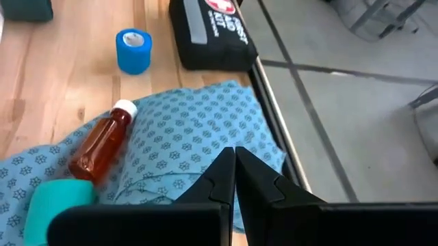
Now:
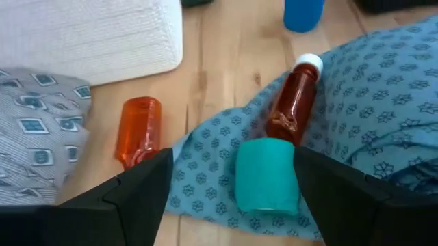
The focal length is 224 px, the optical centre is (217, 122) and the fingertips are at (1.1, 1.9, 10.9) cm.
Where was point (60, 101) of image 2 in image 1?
out of view
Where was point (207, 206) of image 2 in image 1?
out of view
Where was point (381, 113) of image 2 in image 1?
[141, 164]
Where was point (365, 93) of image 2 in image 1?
[142, 145]
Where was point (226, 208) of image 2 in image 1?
[15, 245]
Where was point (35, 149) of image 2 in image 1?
out of view
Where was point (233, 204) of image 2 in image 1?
[22, 242]
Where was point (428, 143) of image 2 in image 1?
[151, 190]
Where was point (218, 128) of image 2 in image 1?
[18, 168]
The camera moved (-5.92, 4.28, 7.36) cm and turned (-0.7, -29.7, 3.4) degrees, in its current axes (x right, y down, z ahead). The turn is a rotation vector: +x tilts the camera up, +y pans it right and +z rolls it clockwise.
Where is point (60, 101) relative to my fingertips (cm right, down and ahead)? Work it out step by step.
Match in image 1: out of view, so can't triangulate
Depth ~ 23.4 cm
Right of the camera ~ -16.7 cm
Down from the camera ~ -2.2 cm
Offset = (right, down, depth) - fingertips = (-16.7, -2.2, 23.4) - (1.1, 1.9, 10.9) = (-17.8, -4.1, 12.5) cm
Between the fingers? no
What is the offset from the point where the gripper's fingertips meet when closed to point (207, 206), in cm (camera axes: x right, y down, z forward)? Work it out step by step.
Match in image 1: out of view, so can't triangulate
Depth ~ 18.2 cm
Right of the camera = (x - centre x) * depth / focal length = (207 - 217) * 18.2 / 224 = -0.8 cm
Down from the camera = (y - centre y) * depth / focal length = (206 - 122) * 18.2 / 224 = 6.8 cm
Offset = (right, down, depth) - fingertips = (-0.8, 6.8, 18.2) - (1.1, 1.9, 10.9) = (-1.9, 4.9, 7.3) cm
Between the fingers? no
